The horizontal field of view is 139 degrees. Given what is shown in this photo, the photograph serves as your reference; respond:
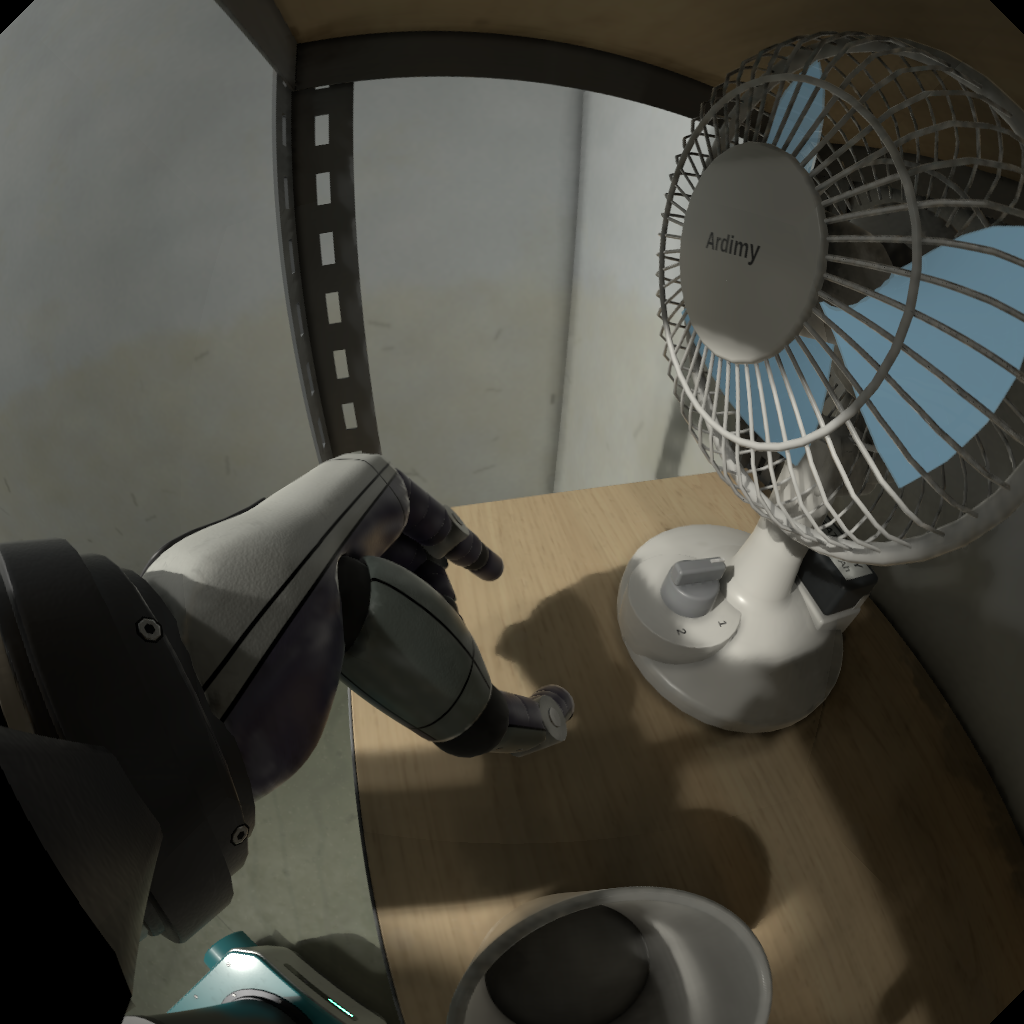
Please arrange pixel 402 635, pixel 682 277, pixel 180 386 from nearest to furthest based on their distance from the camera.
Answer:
1. pixel 402 635
2. pixel 682 277
3. pixel 180 386

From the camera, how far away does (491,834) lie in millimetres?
153

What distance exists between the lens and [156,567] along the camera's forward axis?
0.053 m

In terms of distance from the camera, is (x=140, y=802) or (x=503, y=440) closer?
(x=140, y=802)

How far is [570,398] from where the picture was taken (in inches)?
34.73

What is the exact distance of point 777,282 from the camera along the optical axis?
0.091m

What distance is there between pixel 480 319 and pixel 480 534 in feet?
1.980

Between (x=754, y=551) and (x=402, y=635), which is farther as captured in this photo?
(x=754, y=551)

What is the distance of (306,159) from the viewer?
0.516ft

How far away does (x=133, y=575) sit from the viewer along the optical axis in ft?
0.153

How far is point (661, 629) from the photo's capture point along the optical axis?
0.668 feet

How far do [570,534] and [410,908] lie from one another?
0.262 m

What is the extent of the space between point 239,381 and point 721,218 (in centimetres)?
87.1

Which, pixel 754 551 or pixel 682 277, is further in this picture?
pixel 754 551

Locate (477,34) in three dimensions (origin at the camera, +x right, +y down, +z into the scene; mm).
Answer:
(-19, -270, 126)

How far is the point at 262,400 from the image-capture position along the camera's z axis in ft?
2.425

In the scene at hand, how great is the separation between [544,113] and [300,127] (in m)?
0.659

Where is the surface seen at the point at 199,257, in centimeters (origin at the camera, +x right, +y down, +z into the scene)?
(-57.1, -46.5, 52.2)

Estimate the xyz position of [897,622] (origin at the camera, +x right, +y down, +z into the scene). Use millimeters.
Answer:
(316, 91, 235)

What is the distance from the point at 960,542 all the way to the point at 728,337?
100mm

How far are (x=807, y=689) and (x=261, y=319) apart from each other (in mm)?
913

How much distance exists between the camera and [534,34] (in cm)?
12.7

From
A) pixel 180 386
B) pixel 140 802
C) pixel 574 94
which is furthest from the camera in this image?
pixel 180 386
